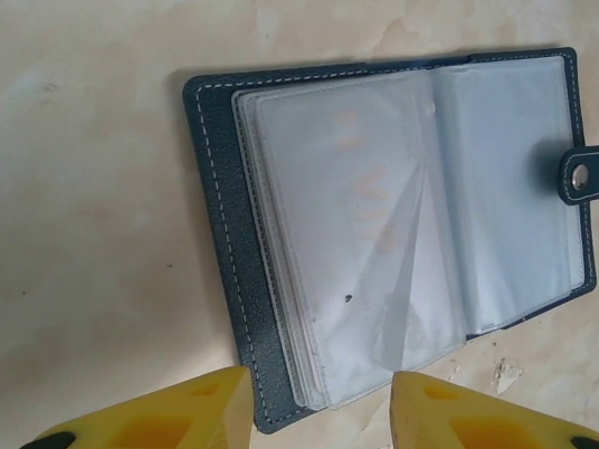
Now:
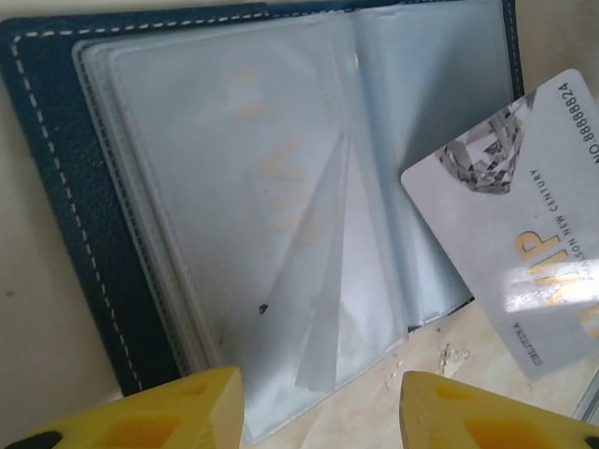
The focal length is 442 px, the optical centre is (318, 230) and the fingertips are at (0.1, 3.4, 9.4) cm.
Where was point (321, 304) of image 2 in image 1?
[393, 302]
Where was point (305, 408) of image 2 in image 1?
[374, 387]
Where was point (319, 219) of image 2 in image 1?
[396, 232]
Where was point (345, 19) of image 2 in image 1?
[426, 75]
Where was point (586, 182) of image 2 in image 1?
out of view
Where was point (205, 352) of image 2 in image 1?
[302, 328]
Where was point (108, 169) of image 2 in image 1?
[246, 181]
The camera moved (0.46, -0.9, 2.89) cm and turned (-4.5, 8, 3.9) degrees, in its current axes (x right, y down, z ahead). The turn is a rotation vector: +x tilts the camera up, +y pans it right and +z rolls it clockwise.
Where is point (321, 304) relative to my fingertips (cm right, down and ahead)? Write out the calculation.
Match in image 1: (393, 302)
Lens distortion: small
Corrected for the turn = (393, 302) rotated by (4.5, -8, -3.9) degrees = (334, 263)
Shift in y = 263 - 304 = -41 px
Pixels from centre = 263 - 230 = 33 px
Depth = (focal length * move down - pixels from centre * move ahead) / shift = (442 * (-0.9) - 33 * 2.89) / (-41) = (-397.8 - 95.37) / (-41) = -493.17 / (-41) = 12.0 cm
Right of the camera = (x - centre x) * depth / focal length = (321 - 318) * 12.0 / 442 = 0.1 cm
Down from the camera = (y - centre y) * depth / focal length = (304 - 230) * 12.0 / 442 = 2.0 cm
From the fingertips = (right, down, depth) - fingertips = (0.1, 2.0, 12.0) - (0.1, 3.4, 9.4) = (0.0, -1.4, 2.6) cm
Between the fingers? no
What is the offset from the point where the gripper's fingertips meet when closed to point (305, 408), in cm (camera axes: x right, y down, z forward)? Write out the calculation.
Match in image 1: (374, 387)
Lens distortion: small
Corrected for the turn = (374, 387) rotated by (4.5, -8, -3.9) degrees = (320, 346)
Shift in y = 346 - 408 = -62 px
Pixels from centre = 346 - 230 = 116 px
Depth = (focal length * move down - pixels from centre * move ahead) / shift = (442 * (-0.9) - 116 * 2.89) / (-62) = (-397.8 - 335.24) / (-62) = -733.04 / (-62) = 11.8 cm
Right of the camera = (x - centre x) * depth / focal length = (305 - 318) * 11.8 / 442 = -0.3 cm
Down from the camera = (y - centre y) * depth / focal length = (408 - 230) * 11.8 / 442 = 4.8 cm
From the fingertips = (right, down, depth) - fingertips = (-0.3, 4.8, 11.8) - (0.1, 3.4, 9.4) = (-0.4, 1.4, 2.4) cm
Between the fingers? no
